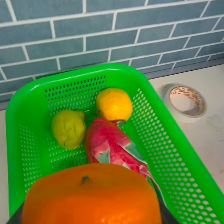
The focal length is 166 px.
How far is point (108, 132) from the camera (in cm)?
27.4
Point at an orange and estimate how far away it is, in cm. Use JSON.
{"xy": [90, 203], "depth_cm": 6.2}
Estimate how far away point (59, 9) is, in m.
0.294
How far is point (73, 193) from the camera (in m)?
0.065
